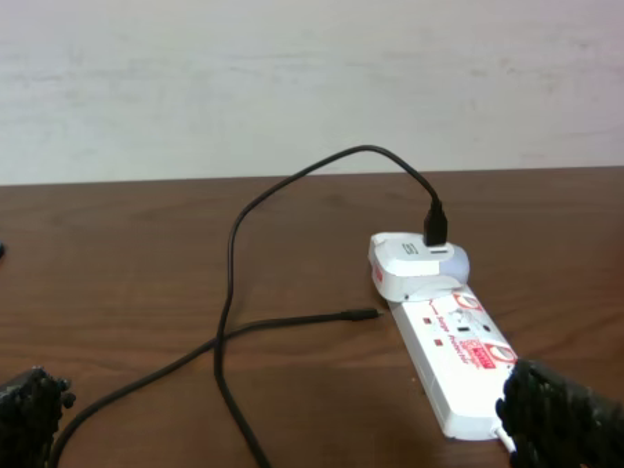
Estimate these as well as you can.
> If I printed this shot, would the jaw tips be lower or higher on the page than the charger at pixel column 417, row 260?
lower
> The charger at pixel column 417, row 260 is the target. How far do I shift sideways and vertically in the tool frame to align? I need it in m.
right 0.11; down 0.08
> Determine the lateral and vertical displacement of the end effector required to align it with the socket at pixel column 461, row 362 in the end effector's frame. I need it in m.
right 0.12; down 0.12
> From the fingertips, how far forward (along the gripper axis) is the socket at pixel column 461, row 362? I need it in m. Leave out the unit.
0.16
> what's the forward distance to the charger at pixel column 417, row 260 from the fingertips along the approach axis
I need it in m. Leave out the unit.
0.24
